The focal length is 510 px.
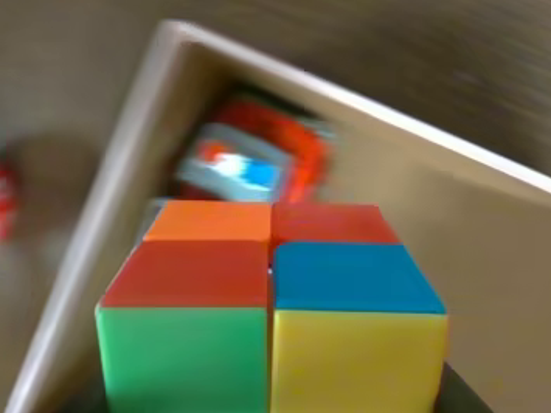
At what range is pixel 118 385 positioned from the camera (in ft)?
0.254

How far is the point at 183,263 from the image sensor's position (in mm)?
88

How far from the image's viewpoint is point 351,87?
0.270 meters

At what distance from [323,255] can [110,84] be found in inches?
9.42

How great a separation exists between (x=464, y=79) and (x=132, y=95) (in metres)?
0.182

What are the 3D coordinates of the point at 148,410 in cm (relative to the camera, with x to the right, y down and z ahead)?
(-2.0, 3.2, 7.9)

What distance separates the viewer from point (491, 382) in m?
0.266

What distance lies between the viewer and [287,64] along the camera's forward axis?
27.4 cm

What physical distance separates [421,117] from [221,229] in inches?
7.56

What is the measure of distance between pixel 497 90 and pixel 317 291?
22.1 cm

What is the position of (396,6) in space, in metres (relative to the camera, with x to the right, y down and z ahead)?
(0.063, -0.104, 0.265)

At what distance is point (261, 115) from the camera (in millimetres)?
232

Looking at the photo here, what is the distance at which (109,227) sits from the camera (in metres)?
0.207

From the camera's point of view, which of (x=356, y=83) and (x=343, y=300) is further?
(x=356, y=83)

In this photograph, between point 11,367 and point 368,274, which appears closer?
point 368,274

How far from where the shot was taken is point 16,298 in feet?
1.007

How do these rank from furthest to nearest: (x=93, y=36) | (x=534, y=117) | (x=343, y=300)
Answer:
(x=93, y=36), (x=534, y=117), (x=343, y=300)

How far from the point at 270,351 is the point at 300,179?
0.152 m

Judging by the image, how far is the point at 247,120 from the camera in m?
0.229

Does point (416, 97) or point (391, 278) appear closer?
point (391, 278)

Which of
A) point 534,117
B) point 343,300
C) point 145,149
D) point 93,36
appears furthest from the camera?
point 93,36

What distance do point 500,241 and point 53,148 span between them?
25.7 cm

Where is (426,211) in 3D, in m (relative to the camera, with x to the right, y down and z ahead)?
(0.078, 0.003, 0.267)
